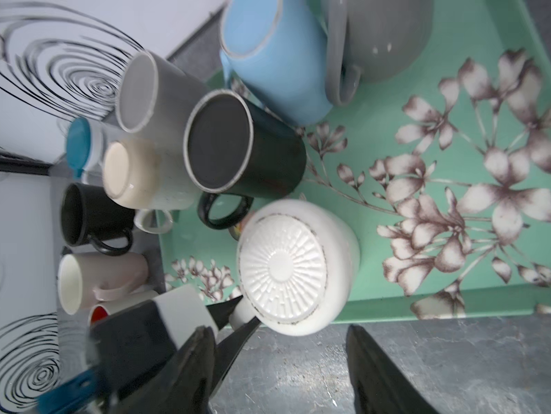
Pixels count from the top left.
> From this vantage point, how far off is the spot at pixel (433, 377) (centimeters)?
19.4cm
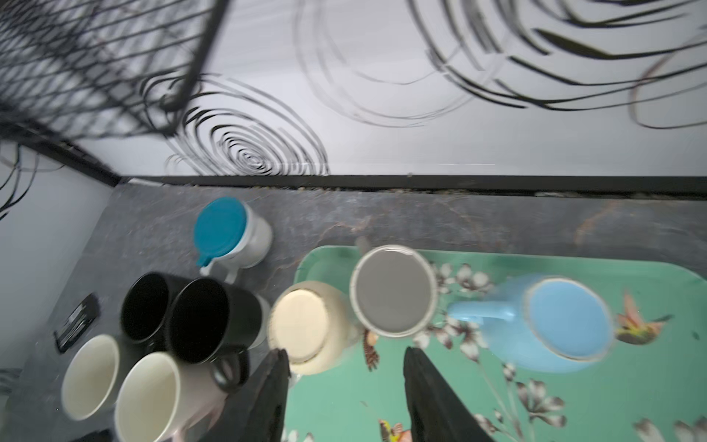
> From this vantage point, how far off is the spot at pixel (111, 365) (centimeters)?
29.3cm
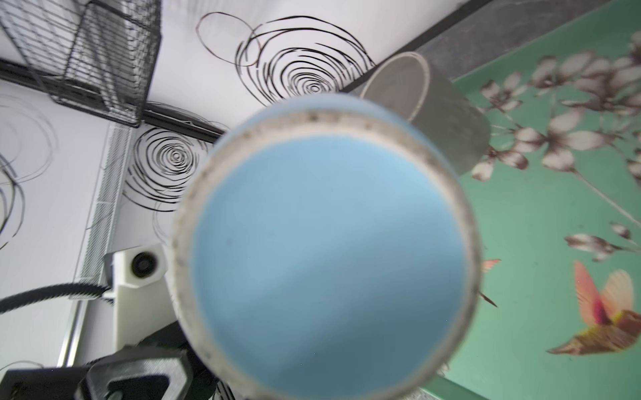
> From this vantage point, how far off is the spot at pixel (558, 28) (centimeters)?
20.1cm
